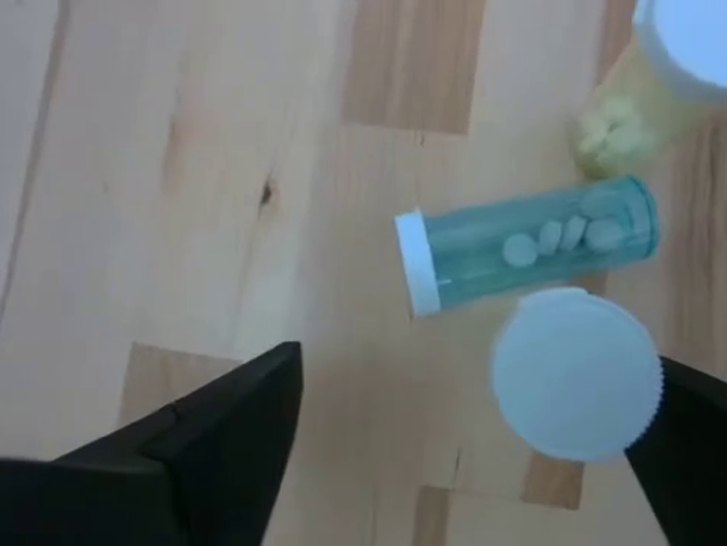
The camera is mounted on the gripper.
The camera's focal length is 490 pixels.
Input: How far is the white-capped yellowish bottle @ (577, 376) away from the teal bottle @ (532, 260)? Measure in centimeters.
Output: 6.1 cm
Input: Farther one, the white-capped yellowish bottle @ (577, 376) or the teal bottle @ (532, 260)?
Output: The teal bottle
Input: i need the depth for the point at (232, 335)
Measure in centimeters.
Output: 14.6 cm
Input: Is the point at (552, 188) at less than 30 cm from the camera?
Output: Yes
